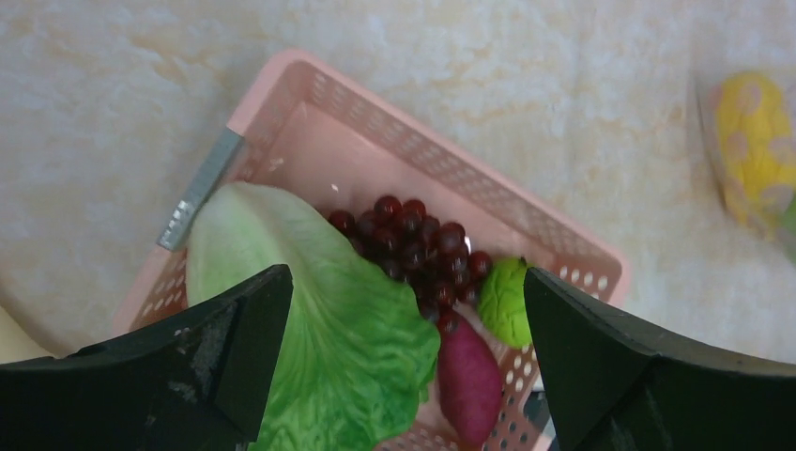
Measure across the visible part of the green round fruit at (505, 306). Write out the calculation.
Actual span ≈ 6.5 cm
Endpoints: (505, 258), (505, 342)
Apparent span = 342 − 258 = 84 px
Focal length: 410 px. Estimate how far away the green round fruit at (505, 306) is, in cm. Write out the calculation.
Distance from the camera = focal length × actual span / apparent span = 410 × 6.5 / 84 = 31.7 cm
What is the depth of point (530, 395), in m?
0.313
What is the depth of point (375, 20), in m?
0.338
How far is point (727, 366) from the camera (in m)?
0.062
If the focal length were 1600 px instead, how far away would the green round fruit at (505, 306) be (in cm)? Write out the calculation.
Distance from the camera = focal length × actual span / apparent span = 1600 × 6.5 / 84 = 123.8 cm
